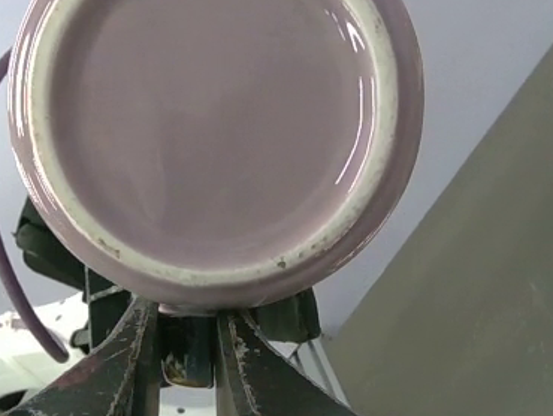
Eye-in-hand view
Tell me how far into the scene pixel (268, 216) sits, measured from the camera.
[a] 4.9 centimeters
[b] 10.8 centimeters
[b]
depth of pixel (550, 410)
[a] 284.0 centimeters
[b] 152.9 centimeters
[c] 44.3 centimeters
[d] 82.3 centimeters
[c]
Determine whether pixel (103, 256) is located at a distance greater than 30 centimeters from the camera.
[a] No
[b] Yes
[a]
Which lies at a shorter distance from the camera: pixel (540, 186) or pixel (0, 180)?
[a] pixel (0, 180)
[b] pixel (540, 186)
[b]
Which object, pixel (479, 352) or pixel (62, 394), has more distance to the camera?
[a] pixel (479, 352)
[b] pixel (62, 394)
[a]
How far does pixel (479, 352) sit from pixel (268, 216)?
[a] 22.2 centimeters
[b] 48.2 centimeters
[b]
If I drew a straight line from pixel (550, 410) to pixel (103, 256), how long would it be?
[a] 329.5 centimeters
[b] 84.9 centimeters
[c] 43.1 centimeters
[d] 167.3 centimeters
[c]
